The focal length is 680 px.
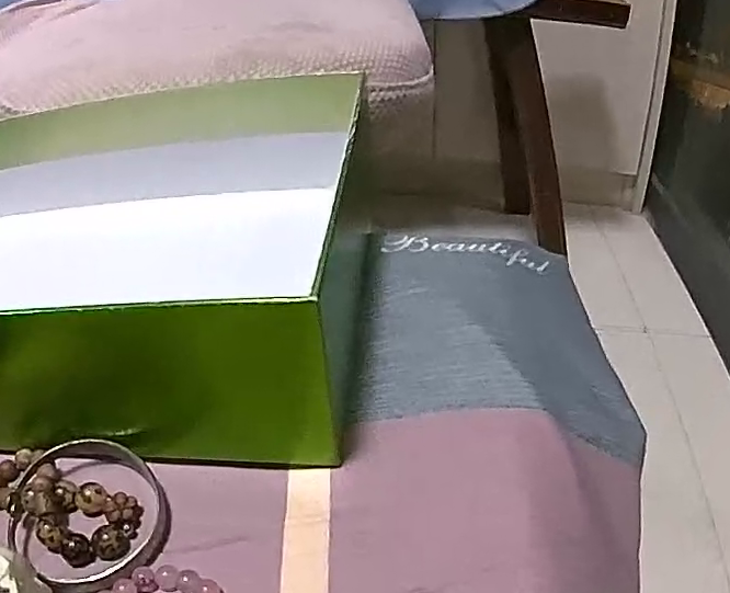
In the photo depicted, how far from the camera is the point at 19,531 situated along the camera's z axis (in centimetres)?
21.0

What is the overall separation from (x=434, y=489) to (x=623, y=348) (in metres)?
0.787

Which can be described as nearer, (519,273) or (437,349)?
(437,349)

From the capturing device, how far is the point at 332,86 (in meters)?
0.347

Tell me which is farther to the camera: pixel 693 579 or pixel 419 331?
pixel 693 579

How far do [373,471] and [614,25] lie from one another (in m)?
0.786

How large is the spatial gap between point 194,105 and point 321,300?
0.216 metres

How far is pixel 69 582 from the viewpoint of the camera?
186mm

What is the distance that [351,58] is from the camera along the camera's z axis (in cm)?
38.3

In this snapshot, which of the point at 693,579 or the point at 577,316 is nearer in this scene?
the point at 577,316

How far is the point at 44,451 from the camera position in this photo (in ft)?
0.769

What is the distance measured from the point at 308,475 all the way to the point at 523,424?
0.260 feet

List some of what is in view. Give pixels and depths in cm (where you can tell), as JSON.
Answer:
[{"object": "pink cushion", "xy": [178, 41], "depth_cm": 42.4}, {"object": "metal bangle", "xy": [149, 479]}, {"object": "brown bead bracelet", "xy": [75, 506]}]

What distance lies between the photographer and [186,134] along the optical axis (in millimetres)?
368

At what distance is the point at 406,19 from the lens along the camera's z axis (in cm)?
49.9

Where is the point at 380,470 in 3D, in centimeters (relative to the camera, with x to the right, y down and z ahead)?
(0.6, 5.9, 22.6)

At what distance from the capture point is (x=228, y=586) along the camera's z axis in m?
0.193

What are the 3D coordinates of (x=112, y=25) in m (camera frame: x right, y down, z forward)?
(-0.192, -0.227, 0.488)
